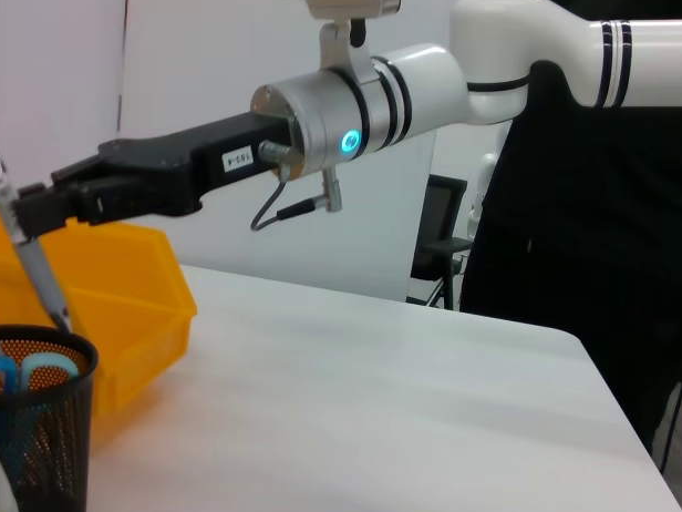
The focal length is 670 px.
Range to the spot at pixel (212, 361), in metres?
0.596

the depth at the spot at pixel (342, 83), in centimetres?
39.2

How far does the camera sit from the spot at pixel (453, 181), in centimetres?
191.7

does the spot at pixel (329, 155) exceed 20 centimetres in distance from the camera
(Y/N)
Y.

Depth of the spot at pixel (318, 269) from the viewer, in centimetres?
88.7

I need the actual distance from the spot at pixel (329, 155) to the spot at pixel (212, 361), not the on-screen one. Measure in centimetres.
27.7

